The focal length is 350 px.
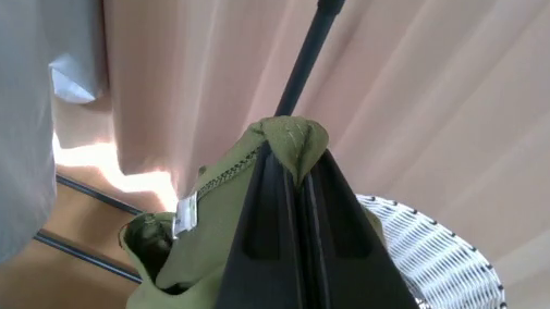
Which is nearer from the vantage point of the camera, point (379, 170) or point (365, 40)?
point (365, 40)

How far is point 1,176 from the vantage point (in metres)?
0.487

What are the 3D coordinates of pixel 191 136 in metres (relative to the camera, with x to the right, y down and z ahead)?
(-0.195, -0.041, 0.822)

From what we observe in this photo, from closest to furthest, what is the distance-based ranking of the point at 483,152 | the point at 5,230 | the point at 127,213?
the point at 5,230 → the point at 483,152 → the point at 127,213

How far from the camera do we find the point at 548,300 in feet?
2.854

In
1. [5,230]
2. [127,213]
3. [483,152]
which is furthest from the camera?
[127,213]

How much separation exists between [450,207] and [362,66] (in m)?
0.385

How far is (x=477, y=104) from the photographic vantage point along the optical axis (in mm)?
612

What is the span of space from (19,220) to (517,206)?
3.058 ft

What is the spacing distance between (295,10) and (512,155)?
0.475m

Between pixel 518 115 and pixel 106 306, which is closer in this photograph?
pixel 518 115

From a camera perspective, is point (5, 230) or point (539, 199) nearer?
point (5, 230)

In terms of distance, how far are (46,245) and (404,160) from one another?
0.815m

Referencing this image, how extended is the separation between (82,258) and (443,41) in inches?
33.95

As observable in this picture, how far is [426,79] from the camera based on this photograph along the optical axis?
60.2cm

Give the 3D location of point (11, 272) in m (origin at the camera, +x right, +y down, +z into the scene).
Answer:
(-0.572, 0.257, 0.742)

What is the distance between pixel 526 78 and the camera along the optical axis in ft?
1.859

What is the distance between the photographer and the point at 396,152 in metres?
0.717

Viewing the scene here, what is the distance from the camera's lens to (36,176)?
0.579 metres

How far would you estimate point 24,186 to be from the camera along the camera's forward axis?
550mm

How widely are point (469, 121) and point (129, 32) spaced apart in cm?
65.8

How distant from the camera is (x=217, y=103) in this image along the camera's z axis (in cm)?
74.7

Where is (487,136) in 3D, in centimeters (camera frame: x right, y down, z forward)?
(38.5, -3.2, 64.7)
